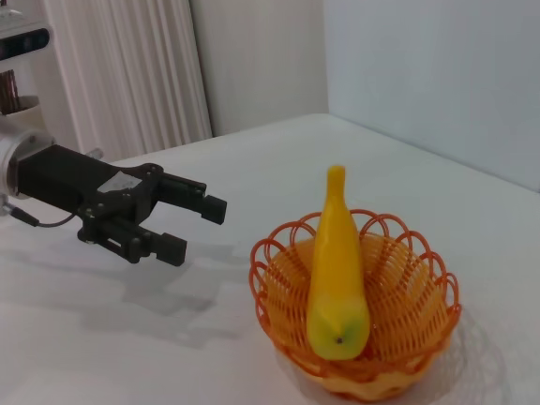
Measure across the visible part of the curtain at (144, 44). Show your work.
Real size ≈ 40.2 cm
Edge pixels: (57, 60), (194, 36)
Apparent size = √((194 - 57)² + (60 - 36)²) = 139 px
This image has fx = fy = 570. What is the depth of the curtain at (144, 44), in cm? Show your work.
Distance = focal length × real size / apparent size = 570 × 40.2 / 139 = 164.8 cm
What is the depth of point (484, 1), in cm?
55.0
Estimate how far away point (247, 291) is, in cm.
44.2
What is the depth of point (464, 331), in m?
0.372
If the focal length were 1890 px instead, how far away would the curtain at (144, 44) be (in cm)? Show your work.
Distance = focal length × real size / apparent size = 1890 × 40.2 / 139 = 546.6 cm
